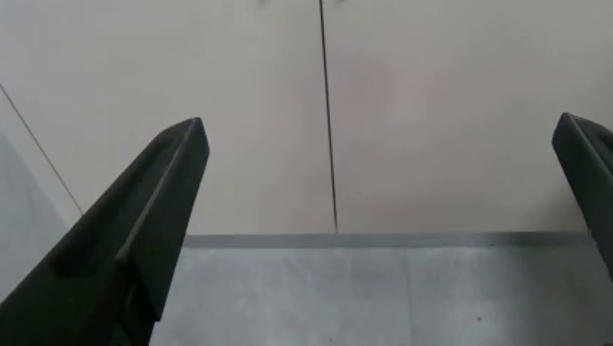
So how far away from us is the cabinet doors at pixel (314, 60) in this picture in mm? Tell me briefly. The depth of the cabinet doors at pixel (314, 60) is 545 millimeters.
Could you work out the distance between the cabinet doors at pixel (314, 60) and pixel (330, 293) in mm? Tell me briefly. Going straight from the cabinet doors at pixel (314, 60) to pixel (330, 293) covers 434 millimeters.
Which has the lower depth value, pixel (55, 204) or pixel (211, 22)? Tell me briefly. The nearer to the camera, of pixel (55, 204) and pixel (211, 22), is pixel (211, 22).
Need to know how much deeper pixel (330, 293) is than pixel (581, 15). I need it in mm. Tell me briefly. Subtracting the depth of pixel (581, 15) from that of pixel (330, 293) gives 340 millimeters.
How far from the camera would you say pixel (315, 296) is in mm? Tell me briefly. Measured from the camera, pixel (315, 296) is 818 millimeters away.
the depth at pixel (516, 64) in mm? Tell me briefly. Pixel (516, 64) appears at a camera distance of 530 millimeters.
How distant is pixel (331, 44) from pixel (516, 64) in mm? Tell me briefly. Pixel (516, 64) and pixel (331, 44) sit about 217 millimeters from each other.
